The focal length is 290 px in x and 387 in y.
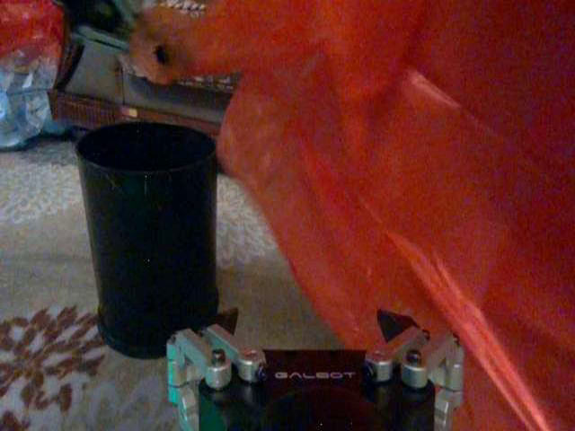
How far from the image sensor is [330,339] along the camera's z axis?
0.589 m

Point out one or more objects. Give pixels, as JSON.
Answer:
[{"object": "bag", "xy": [405, 179]}]

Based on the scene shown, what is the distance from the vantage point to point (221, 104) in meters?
0.976

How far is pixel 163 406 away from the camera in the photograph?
0.448 m
